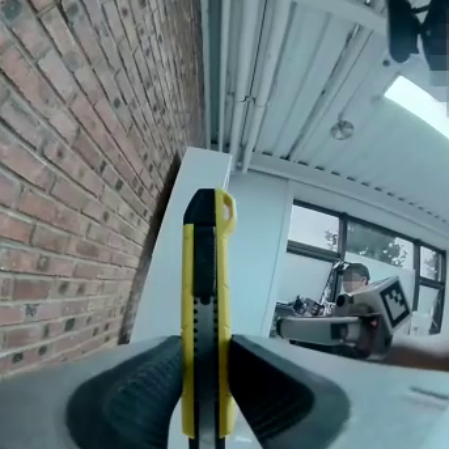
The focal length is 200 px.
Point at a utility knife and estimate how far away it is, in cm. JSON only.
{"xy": [208, 320], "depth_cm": 10.4}
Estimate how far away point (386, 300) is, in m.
0.203
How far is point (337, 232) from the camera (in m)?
2.470
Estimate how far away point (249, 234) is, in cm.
223.1
